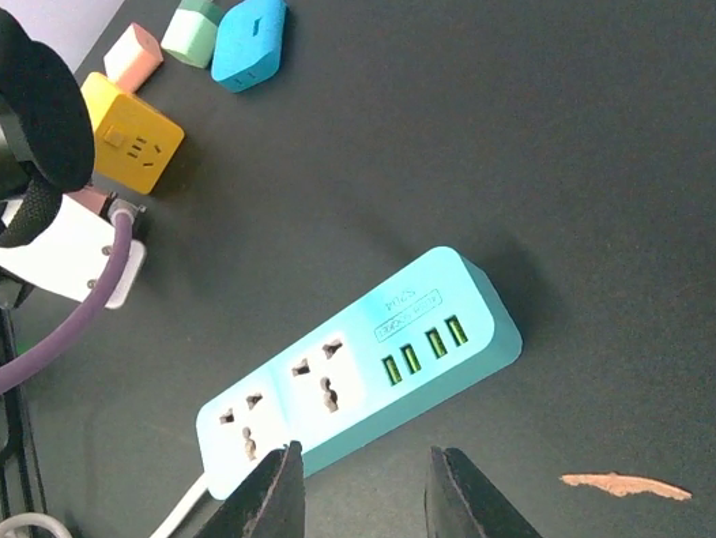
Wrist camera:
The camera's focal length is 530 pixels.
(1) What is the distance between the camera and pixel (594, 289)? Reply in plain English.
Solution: The estimated depth of pixel (594, 289) from the camera is 21.0cm.
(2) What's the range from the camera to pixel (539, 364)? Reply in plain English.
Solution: Relative to the camera, pixel (539, 364) sits at a depth of 21.3cm.
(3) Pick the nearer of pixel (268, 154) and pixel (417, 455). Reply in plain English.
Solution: Weighing pixel (268, 154) against pixel (417, 455) for camera distance, the nearer is pixel (417, 455).
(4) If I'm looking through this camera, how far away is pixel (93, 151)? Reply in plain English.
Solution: The camera sees pixel (93, 151) at a depth of 22.9cm.
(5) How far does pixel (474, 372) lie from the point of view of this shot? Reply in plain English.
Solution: Pixel (474, 372) is at a depth of 21.2cm.
